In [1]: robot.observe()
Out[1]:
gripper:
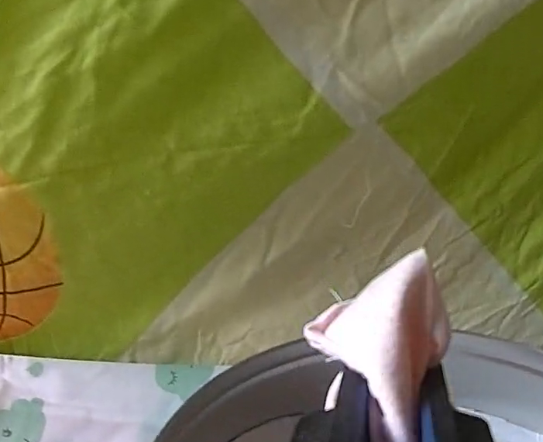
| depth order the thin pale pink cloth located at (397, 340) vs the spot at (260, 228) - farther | The spot at (260, 228) |
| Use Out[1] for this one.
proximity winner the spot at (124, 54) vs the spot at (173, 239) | The spot at (124, 54) |
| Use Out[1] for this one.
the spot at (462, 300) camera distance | 13.1 inches |
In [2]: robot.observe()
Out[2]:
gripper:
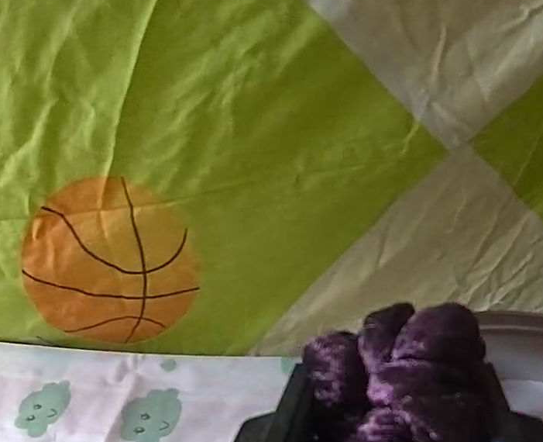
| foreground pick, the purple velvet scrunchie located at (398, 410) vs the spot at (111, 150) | The purple velvet scrunchie located at (398, 410) |
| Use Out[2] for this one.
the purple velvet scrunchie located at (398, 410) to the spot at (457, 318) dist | 1.1 inches |
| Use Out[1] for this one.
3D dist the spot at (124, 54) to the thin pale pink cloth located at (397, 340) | 7.7 inches |
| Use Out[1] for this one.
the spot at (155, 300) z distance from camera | 12.1 inches |
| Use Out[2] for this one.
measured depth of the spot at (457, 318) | 3.9 inches |
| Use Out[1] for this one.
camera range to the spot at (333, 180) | 11.1 inches |
